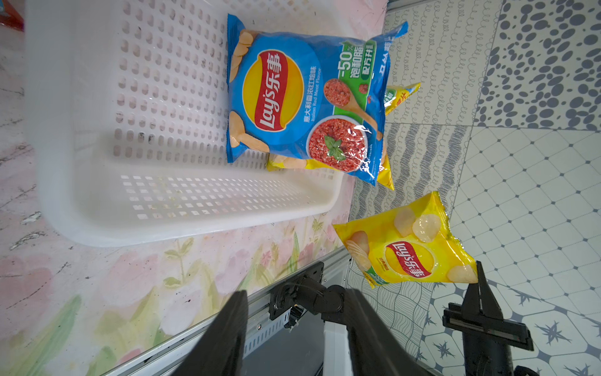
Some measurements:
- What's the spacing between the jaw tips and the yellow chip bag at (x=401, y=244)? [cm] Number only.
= 29.1
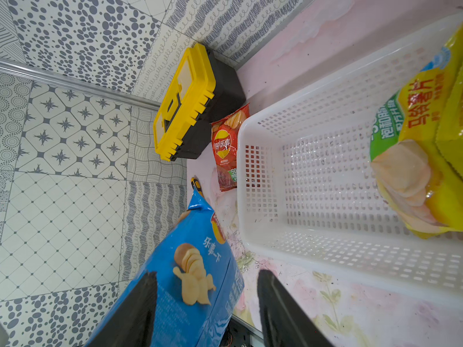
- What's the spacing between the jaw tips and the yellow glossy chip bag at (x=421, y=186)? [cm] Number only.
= 18.0
